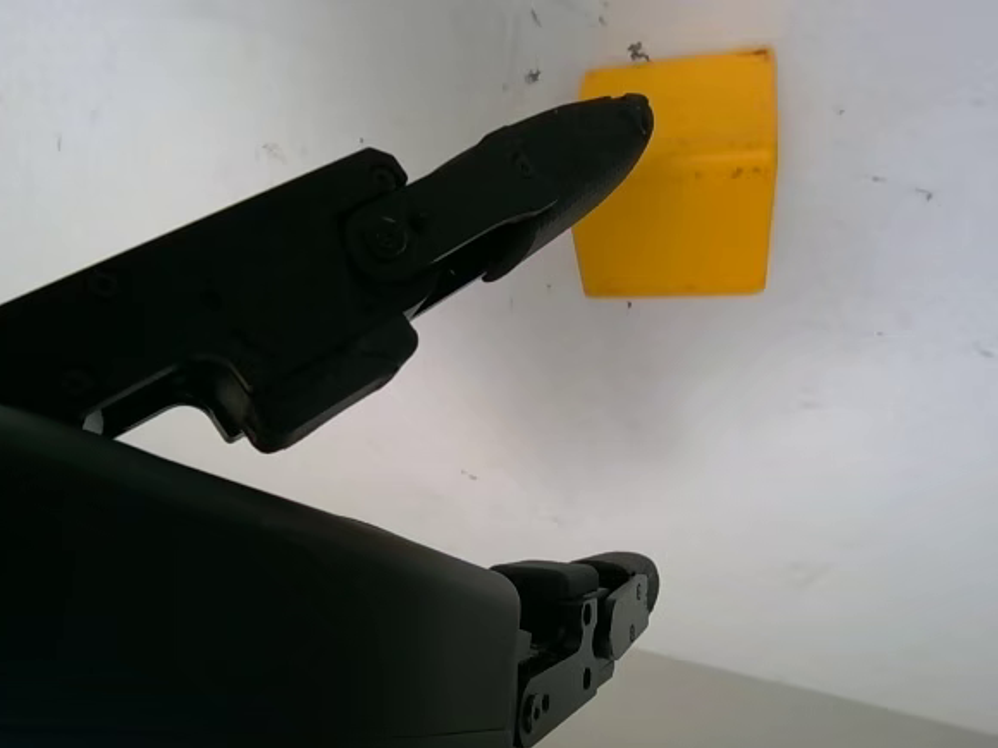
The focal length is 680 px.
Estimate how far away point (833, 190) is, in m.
0.205
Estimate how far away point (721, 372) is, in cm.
28.7
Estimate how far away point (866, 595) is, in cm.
42.2
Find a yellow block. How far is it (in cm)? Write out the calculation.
Location: (685, 224)
Endpoints: (675, 61), (675, 294)
Span in the image = 294 - 61 = 233 px
Actual span ≈ 6.2 cm
Distance from the camera = focal length * actual span / span in the image = 680 * 6.2 / 233 = 18.1 cm
